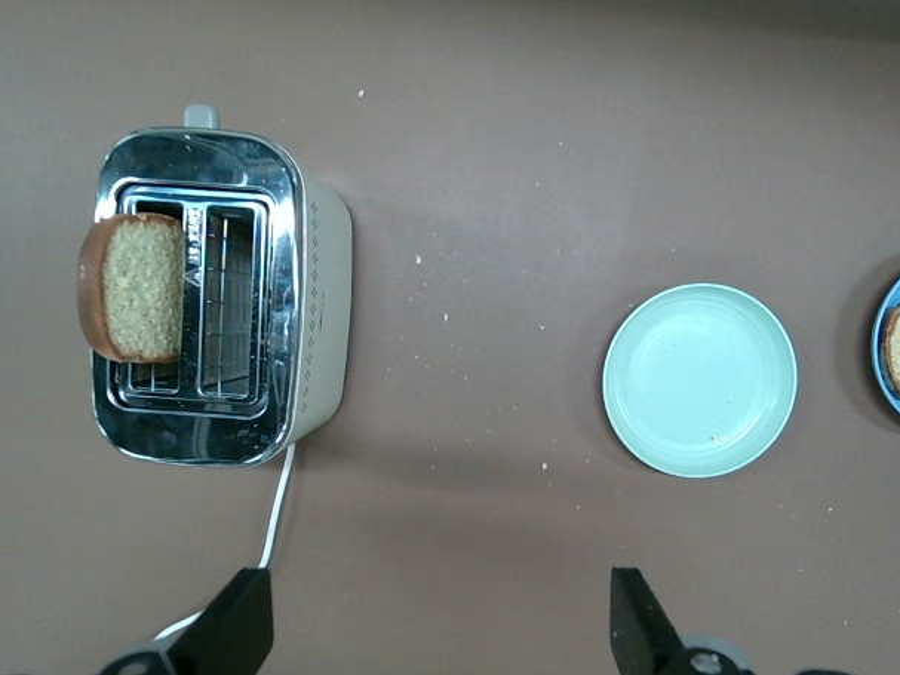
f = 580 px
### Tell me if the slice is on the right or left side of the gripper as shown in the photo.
left

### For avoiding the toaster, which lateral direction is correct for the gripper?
right

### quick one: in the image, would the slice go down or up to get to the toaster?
down

